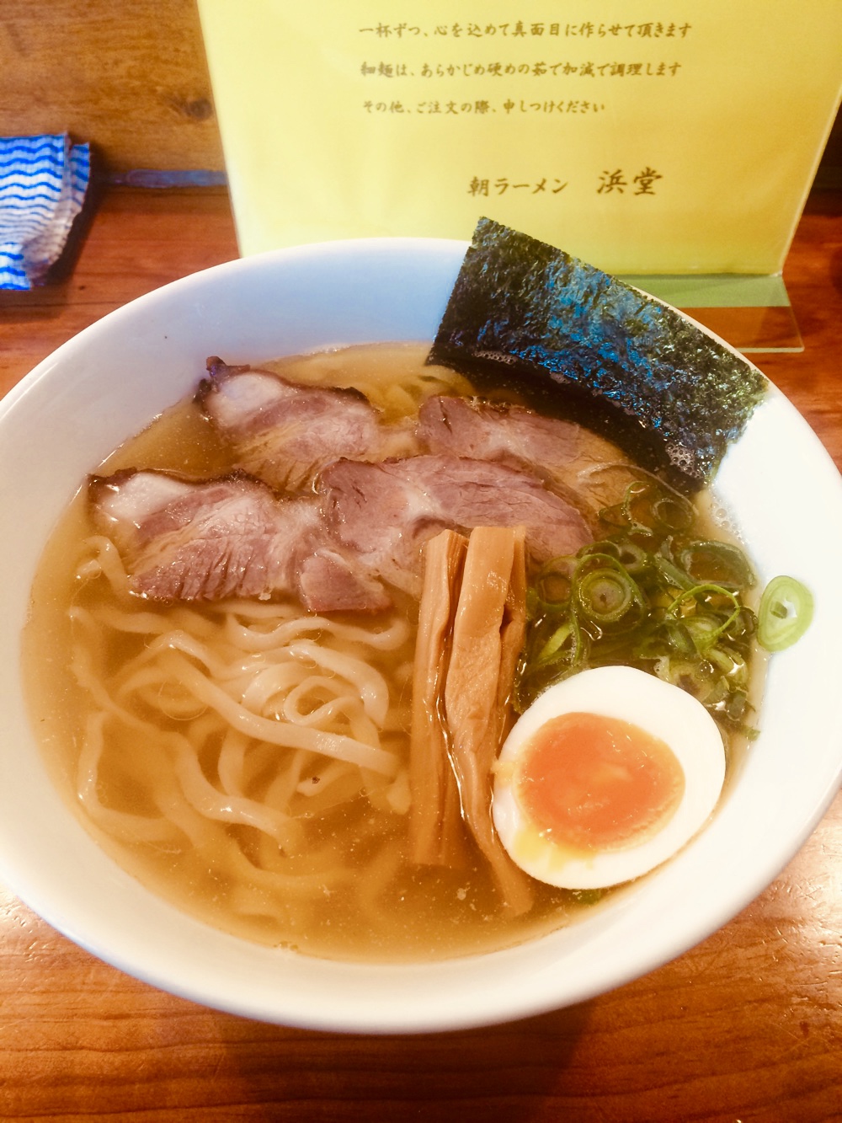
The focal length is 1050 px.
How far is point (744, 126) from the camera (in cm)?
26.1
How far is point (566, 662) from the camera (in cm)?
24.0
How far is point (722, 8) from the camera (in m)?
0.237
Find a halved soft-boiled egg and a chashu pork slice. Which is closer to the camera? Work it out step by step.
Halved soft-boiled egg: at (605, 778), depth ≈ 21.9 cm
Chashu pork slice: at (226, 542), depth ≈ 26.2 cm
Compare the depths: 21.9 < 26.2
Closer: halved soft-boiled egg
